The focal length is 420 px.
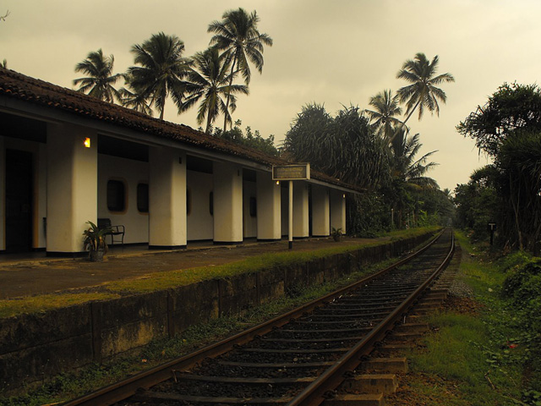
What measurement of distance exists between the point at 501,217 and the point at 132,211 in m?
15.0

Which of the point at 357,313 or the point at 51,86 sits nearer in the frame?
the point at 357,313

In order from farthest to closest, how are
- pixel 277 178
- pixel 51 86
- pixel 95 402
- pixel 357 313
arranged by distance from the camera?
pixel 277 178, pixel 51 86, pixel 357 313, pixel 95 402

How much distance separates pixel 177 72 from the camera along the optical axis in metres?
37.1

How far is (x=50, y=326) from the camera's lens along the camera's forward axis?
4.34 meters

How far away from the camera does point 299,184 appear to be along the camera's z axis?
22.8 meters

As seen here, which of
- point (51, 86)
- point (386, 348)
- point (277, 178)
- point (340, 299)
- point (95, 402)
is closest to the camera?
point (95, 402)

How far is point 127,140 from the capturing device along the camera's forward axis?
12.2 metres

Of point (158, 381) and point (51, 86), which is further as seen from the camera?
point (51, 86)

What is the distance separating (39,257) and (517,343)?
401 inches

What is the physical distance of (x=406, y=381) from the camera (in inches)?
169

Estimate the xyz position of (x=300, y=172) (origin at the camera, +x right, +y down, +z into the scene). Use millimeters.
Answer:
(1083, -1083, 15281)

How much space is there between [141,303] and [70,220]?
575 centimetres

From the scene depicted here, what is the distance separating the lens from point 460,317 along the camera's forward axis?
6.83 metres

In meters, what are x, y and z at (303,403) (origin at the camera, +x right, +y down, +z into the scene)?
(0.27, 1.68, 3.55)

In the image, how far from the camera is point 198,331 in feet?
20.6

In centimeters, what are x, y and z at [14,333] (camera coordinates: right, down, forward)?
(-242, 123, 400)

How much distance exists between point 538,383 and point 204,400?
323 cm

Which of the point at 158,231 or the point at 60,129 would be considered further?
the point at 158,231

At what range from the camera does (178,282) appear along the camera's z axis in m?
6.51

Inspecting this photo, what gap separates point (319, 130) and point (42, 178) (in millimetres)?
22133

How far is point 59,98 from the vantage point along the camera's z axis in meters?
9.34

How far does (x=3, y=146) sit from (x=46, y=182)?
1.40 m
